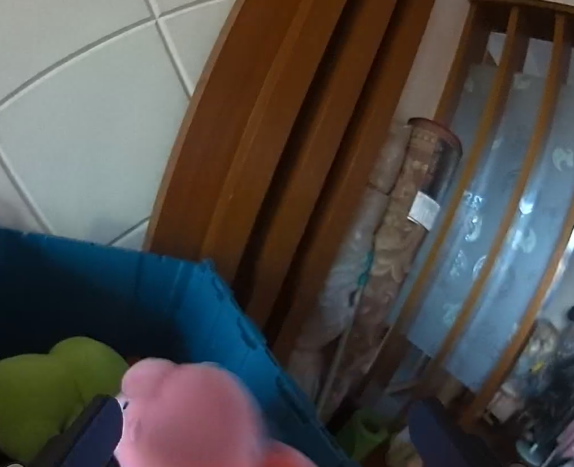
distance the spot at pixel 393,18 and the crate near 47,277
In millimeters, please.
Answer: approximately 973 millimeters
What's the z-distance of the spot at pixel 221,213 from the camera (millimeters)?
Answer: approximately 721 millimeters
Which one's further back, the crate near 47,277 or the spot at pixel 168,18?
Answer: the spot at pixel 168,18
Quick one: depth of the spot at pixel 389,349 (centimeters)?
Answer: approximately 122.9 centimeters
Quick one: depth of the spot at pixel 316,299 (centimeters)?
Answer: approximately 95.7 centimeters
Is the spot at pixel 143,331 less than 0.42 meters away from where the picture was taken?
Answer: nope
